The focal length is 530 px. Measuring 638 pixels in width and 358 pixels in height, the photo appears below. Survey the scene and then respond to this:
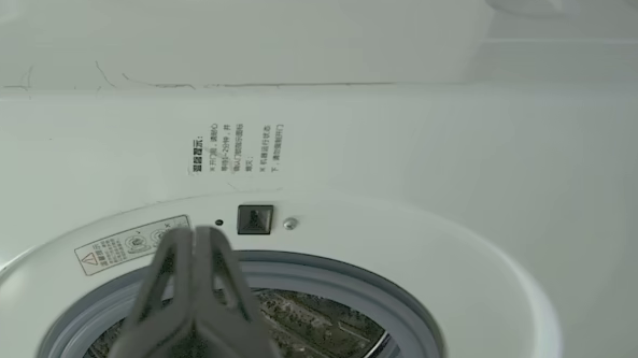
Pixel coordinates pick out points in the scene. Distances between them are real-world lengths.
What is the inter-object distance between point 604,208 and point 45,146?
0.320m

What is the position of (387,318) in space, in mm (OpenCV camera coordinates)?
(49, 103, 405)

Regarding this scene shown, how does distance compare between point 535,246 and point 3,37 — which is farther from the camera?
point 535,246

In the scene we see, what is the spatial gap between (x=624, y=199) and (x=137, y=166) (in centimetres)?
28.1

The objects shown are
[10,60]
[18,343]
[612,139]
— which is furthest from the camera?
[18,343]

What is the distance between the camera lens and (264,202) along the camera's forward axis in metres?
0.324

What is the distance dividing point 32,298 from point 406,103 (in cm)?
27.4

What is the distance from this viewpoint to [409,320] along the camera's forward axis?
414 millimetres

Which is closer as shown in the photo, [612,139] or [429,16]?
[612,139]

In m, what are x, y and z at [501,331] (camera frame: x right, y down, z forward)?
(0.138, 0.119, 0.445)

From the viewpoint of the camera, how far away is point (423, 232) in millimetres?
364

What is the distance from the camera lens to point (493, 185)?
12.75 inches

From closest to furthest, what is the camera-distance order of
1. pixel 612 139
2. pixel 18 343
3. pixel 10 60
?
pixel 10 60
pixel 612 139
pixel 18 343

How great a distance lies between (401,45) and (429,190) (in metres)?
0.082

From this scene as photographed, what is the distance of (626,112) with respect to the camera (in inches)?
12.34

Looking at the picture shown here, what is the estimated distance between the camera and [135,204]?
0.284 meters

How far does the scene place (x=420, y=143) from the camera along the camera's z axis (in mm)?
298

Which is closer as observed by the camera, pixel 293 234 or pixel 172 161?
pixel 172 161

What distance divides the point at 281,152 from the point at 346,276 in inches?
5.12

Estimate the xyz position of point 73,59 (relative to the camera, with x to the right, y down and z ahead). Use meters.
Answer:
(-0.129, -0.065, 0.265)

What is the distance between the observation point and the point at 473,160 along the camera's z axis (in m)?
0.311

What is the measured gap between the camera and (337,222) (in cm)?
34.6

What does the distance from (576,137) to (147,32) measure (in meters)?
0.241
